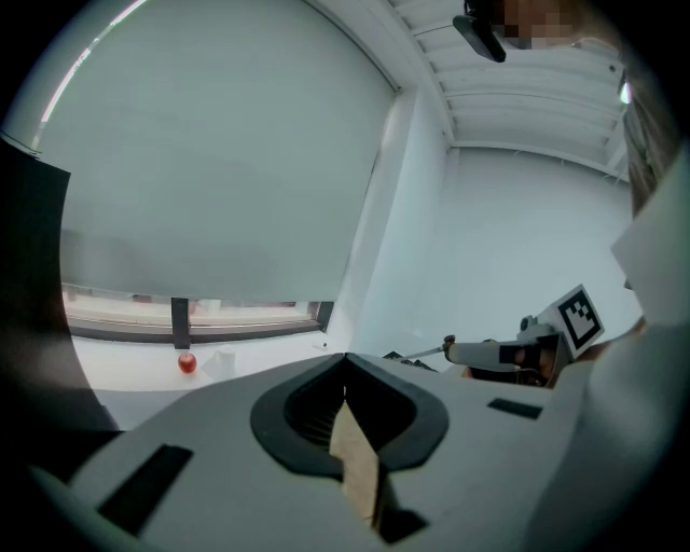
Of pixel (287,221) and pixel (406,370), the more distant from the viewpoint is pixel (287,221).
From the lens, pixel (277,308) is about 1.20 m away.
Relative to the camera, pixel (459,202) sits at a depth of 1.52 m.
Measured from the camera, pixel (477,288) is 1.39 m away.
Measured from the camera, the closer of pixel (414,223) and pixel (389,369) is pixel (389,369).
